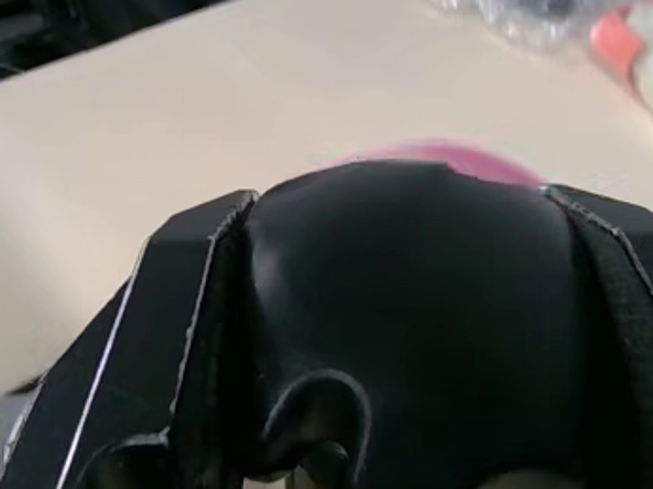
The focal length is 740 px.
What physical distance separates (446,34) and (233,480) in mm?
710

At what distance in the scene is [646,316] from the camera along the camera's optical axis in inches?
2.66

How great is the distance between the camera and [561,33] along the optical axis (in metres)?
0.67

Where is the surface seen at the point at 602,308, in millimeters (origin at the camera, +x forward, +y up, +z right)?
(76, -6, 28)

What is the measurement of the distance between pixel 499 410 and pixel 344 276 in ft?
0.06

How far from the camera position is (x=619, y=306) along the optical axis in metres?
0.07

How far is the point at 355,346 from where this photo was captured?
0.220 feet

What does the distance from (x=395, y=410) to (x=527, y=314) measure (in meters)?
0.02

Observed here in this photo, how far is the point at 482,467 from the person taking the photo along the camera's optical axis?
0.207 feet

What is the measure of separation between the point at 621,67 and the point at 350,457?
61.7 centimetres

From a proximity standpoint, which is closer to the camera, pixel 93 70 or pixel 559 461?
pixel 559 461

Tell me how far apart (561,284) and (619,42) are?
602 millimetres

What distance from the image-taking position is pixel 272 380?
0.07 metres

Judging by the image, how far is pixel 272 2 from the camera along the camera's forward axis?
2.715 feet

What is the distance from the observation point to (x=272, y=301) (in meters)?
0.07

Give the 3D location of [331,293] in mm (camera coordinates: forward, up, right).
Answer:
(70, -5, 0)

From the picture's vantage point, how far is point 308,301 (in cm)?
7.1

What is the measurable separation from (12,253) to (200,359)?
523 mm

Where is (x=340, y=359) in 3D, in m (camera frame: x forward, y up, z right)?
(0.067, -0.010, 0.001)

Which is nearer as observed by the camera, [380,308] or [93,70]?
[380,308]
